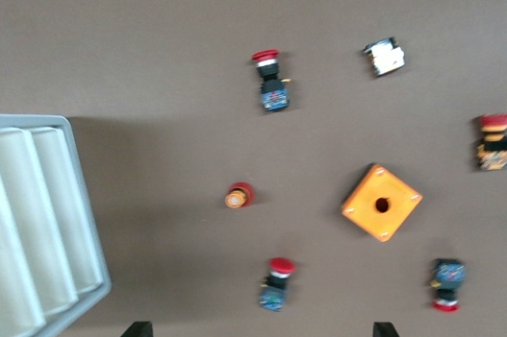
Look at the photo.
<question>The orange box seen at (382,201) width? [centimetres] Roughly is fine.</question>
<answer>Close to 8 centimetres.</answer>
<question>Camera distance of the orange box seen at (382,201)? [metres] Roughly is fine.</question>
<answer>The depth is 0.50 metres.</answer>
